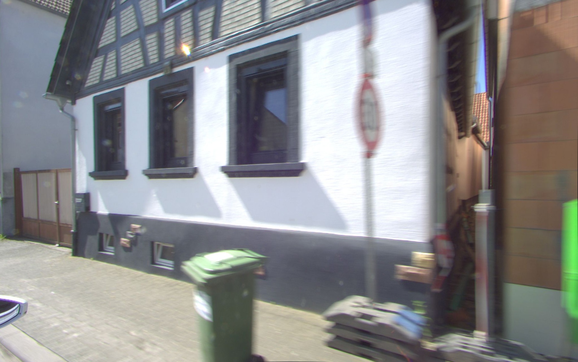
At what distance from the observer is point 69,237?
710 cm

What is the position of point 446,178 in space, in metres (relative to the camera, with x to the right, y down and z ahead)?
(1.64, -0.08, 3.07)

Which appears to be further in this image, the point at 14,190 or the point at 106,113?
the point at 14,190

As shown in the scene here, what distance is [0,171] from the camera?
8619 millimetres

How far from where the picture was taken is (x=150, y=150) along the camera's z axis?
4970 millimetres

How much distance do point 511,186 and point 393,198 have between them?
3.75 feet

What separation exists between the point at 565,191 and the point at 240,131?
11.2 ft

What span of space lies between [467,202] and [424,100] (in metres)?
11.9

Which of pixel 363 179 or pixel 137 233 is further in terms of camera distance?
pixel 137 233

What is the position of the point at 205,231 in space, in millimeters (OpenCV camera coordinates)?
(-1209, 623, 4238)

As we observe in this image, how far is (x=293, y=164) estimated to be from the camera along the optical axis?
3.37 meters

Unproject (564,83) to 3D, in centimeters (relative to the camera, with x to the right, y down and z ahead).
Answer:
(238, -86, 255)

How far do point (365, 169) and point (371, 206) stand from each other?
579mm

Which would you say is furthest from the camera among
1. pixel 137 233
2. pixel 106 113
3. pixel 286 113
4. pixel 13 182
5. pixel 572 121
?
pixel 13 182

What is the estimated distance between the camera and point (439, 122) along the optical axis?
10.1 feet

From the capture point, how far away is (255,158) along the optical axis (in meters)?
3.94

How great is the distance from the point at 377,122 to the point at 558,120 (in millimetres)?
1577

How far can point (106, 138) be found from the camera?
5.90 m

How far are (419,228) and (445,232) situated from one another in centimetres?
51

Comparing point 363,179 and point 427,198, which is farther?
point 363,179

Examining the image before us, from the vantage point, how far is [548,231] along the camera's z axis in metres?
2.62

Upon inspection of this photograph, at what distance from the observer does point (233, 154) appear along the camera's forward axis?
3.93m

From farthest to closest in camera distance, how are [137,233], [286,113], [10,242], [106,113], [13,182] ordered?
1. [13,182]
2. [10,242]
3. [106,113]
4. [137,233]
5. [286,113]
